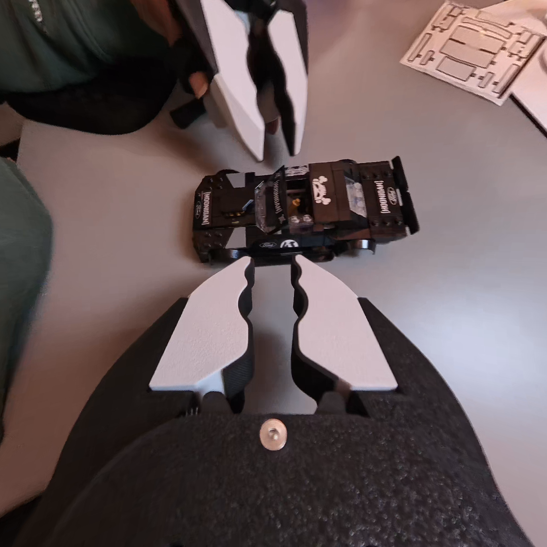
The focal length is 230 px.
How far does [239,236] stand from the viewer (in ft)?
0.547

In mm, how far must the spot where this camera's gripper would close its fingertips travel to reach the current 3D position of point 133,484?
115

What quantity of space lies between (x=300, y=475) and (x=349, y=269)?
154 mm

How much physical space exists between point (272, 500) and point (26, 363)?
0.765ft

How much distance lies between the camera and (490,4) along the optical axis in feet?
0.854

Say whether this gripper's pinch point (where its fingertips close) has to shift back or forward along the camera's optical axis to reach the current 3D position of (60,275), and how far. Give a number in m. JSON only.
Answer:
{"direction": "forward", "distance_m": 0.052}

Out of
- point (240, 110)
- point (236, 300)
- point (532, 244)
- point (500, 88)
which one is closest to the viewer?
point (236, 300)

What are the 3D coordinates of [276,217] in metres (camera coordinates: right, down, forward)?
(0.002, -0.039, 0.161)

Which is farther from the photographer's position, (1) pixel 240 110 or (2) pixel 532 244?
(2) pixel 532 244

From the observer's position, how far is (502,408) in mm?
147

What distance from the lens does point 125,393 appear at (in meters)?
0.061

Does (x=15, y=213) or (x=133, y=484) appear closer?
(x=133, y=484)

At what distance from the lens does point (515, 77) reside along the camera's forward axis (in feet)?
0.705

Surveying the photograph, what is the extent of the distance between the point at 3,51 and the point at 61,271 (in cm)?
20.8

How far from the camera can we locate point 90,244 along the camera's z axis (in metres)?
0.203

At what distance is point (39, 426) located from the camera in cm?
16.2

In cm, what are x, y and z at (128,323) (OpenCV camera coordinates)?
(-11.3, 3.9, 18.0)

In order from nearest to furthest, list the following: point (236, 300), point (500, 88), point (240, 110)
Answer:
point (236, 300) → point (240, 110) → point (500, 88)

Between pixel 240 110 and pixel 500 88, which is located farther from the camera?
pixel 500 88

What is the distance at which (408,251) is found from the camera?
0.183m

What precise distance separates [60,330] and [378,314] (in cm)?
23.1

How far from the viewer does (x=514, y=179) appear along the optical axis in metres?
0.195

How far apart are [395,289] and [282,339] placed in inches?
3.68

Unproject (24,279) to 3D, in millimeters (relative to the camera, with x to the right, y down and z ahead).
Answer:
(-199, 5, 183)

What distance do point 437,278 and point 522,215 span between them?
3.59 inches

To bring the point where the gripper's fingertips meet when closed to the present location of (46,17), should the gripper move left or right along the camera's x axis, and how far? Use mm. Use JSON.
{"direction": "left", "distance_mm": 186}

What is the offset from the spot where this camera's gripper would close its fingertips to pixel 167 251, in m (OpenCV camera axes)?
(-0.091, -0.011, 0.052)
